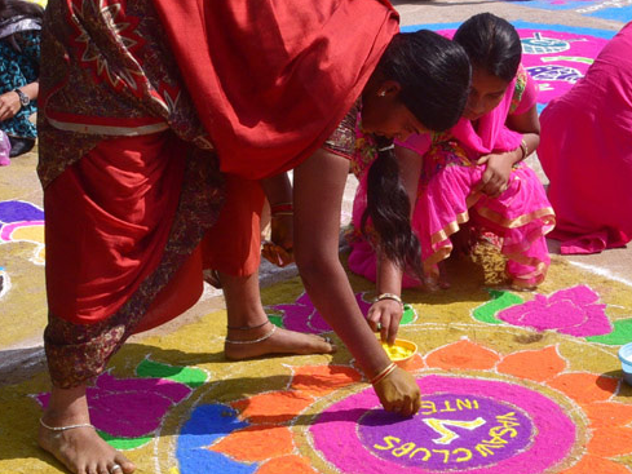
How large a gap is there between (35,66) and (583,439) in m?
3.03

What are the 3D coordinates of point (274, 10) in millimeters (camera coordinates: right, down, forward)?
(-87, -475, 2776)

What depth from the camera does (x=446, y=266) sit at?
429cm

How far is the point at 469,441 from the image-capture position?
3278mm

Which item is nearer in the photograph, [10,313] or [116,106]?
[116,106]

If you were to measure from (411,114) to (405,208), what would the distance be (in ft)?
2.51

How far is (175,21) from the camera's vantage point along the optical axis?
109 inches

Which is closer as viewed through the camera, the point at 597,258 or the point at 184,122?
the point at 184,122

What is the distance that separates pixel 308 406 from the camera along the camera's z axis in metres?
3.48

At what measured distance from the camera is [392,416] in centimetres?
339

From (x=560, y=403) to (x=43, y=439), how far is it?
1.30 metres

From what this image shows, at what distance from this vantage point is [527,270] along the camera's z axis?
410 cm

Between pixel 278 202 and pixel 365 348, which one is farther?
pixel 278 202

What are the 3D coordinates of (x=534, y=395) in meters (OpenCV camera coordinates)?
(0.57, 0.41, 3.49)

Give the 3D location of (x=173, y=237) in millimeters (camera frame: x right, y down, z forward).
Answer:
(-334, -1, 3144)

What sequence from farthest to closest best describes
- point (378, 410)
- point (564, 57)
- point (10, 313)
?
1. point (564, 57)
2. point (10, 313)
3. point (378, 410)

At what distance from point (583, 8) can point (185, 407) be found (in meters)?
4.60

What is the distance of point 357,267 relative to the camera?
422 centimetres

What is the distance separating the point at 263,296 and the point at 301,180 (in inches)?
51.8

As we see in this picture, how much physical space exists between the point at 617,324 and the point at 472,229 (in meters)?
0.53

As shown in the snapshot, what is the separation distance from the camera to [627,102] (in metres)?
4.23

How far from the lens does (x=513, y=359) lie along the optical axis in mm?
3697

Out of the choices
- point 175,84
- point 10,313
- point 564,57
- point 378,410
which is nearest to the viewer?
point 175,84
